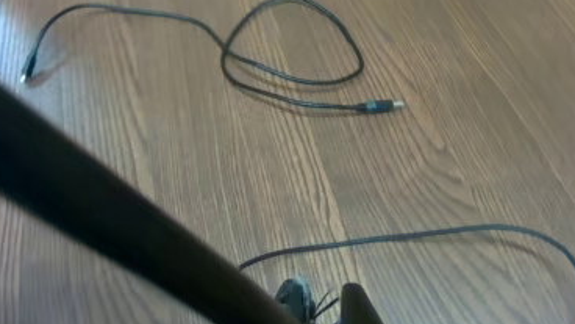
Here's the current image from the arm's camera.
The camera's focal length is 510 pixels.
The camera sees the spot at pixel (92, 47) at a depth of 60.0 centimeters.
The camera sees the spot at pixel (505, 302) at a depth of 42.1 centimeters.
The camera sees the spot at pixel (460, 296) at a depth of 42.7 centimeters.
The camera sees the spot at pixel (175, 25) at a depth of 60.7 centimeters.
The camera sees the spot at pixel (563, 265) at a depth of 43.1 centimeters.
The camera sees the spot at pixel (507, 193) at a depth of 46.8 centimeters.
